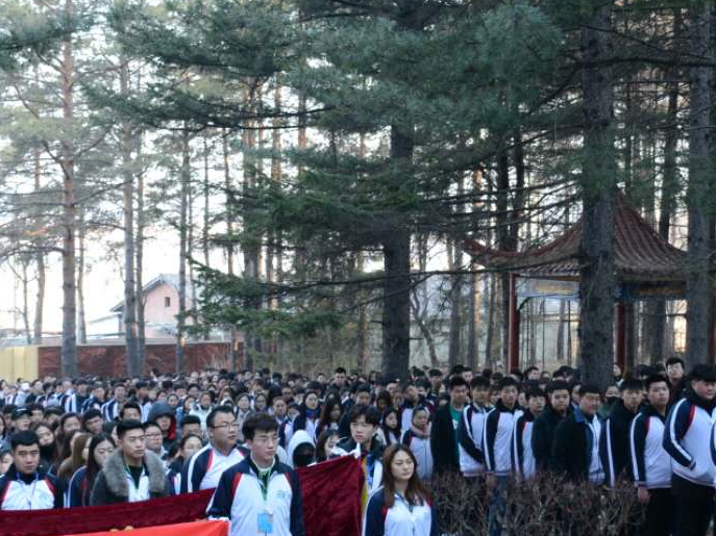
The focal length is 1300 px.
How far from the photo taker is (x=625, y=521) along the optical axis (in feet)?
37.8

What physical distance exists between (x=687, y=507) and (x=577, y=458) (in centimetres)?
167

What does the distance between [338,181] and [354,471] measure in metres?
11.3

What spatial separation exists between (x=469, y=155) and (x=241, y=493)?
14.7m

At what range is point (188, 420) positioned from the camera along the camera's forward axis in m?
14.7

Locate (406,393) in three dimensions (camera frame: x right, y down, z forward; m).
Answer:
(0.68, 1.75, 18.15)

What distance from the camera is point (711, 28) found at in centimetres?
2417

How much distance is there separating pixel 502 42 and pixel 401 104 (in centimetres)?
278

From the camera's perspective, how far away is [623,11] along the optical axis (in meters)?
16.8

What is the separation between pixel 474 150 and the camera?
2219cm

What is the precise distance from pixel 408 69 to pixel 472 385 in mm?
4621

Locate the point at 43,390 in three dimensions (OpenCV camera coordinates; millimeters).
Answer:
(-7312, 2857, 30347)

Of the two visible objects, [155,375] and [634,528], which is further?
[155,375]

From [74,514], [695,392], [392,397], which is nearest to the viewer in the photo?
[74,514]

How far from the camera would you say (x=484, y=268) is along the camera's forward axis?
22.5 meters

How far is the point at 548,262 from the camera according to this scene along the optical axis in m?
21.6

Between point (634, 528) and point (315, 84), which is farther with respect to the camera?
point (315, 84)

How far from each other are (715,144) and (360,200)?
12.7 metres

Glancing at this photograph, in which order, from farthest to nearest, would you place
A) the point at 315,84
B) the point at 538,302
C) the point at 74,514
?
the point at 538,302, the point at 315,84, the point at 74,514

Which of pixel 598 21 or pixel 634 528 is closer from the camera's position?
pixel 634 528

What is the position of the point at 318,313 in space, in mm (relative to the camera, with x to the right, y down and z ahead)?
(-646, 749, 21331)

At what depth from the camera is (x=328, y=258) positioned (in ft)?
76.5

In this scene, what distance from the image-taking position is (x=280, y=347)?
46106 mm
